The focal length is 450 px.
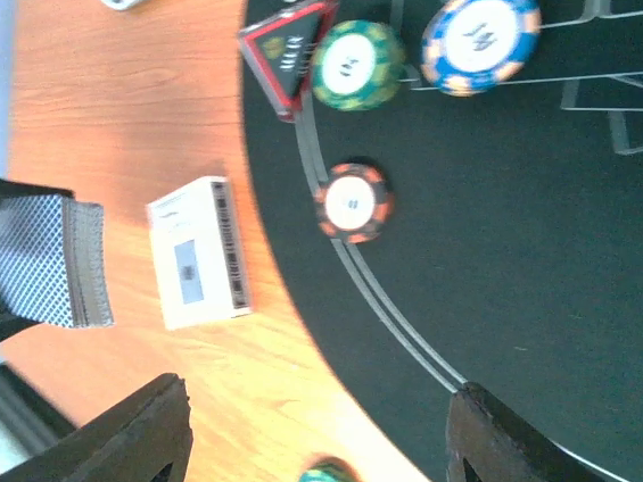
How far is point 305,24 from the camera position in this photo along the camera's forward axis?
0.24m

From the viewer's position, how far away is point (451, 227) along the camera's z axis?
19.9 cm

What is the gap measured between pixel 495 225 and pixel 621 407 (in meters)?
0.08

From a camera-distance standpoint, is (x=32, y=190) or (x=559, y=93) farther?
(x=32, y=190)

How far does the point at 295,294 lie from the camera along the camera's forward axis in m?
0.26

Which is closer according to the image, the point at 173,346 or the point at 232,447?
the point at 232,447

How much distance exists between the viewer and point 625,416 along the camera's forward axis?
16.2 cm

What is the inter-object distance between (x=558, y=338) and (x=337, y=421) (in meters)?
0.12

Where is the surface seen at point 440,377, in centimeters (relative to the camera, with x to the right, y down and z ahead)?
(5.5, 6.3, 20.4)

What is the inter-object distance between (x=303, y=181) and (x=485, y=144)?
0.10 metres

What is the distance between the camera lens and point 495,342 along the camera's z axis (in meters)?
0.19

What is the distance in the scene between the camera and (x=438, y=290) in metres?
0.20

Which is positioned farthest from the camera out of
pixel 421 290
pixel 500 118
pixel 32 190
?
pixel 32 190

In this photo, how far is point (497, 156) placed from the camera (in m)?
0.19

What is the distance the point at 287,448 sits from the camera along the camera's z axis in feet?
0.87

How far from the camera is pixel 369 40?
199mm

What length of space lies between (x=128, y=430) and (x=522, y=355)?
0.529 feet

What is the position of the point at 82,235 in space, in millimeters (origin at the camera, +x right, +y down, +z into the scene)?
(-113, -2, 208)

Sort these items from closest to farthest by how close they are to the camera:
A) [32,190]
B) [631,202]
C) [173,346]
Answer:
[631,202], [32,190], [173,346]

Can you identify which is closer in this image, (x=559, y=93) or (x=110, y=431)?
(x=110, y=431)

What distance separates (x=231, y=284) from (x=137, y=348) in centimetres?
14.5

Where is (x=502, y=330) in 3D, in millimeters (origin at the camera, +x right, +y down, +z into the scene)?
(76, 38, 187)

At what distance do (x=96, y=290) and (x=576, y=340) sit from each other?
0.696 ft
